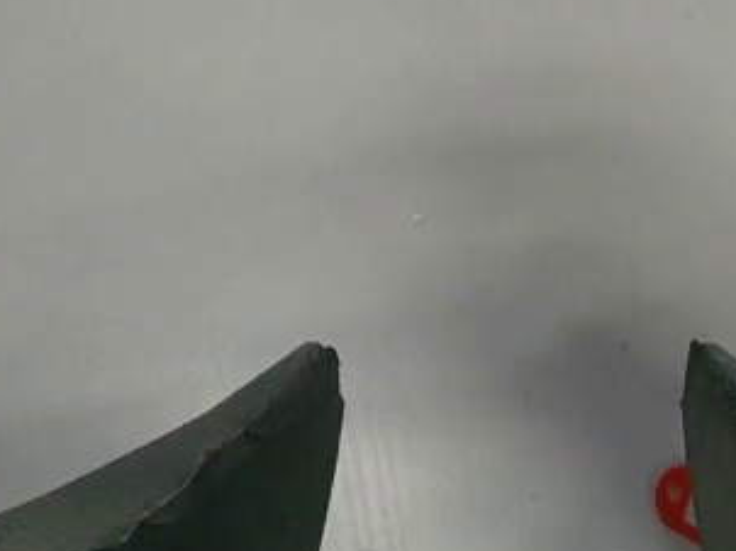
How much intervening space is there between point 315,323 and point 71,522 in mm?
201

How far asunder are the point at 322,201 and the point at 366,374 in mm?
53

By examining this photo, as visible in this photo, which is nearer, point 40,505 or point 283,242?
point 40,505

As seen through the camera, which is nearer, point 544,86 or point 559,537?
point 559,537

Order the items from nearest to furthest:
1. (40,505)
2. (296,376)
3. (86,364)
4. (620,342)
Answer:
(40,505) → (296,376) → (86,364) → (620,342)

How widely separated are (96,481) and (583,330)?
232 mm

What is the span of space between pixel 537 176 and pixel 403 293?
6.3 centimetres

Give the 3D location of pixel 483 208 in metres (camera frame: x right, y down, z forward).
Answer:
(0.038, -0.022, 0.306)

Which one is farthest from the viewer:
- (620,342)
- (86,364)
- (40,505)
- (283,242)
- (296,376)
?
(620,342)

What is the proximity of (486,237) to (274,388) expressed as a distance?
0.624 feet

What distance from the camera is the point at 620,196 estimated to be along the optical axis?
1.053 ft

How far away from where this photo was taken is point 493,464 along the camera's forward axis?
0.949 feet

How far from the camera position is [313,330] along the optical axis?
0.283 metres

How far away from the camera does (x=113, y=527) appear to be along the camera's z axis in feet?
0.264

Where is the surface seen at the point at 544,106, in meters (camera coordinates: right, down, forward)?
(0.060, -0.058, 0.320)

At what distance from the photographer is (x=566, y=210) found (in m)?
0.314

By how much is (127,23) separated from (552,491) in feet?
0.617

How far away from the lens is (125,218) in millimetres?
276

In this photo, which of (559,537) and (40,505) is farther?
(559,537)

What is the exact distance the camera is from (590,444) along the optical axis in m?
0.299

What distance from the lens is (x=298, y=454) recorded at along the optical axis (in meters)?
0.122

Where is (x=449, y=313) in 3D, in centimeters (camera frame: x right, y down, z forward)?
(2.6, 1.2, 29.5)

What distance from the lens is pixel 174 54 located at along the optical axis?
11.39 inches
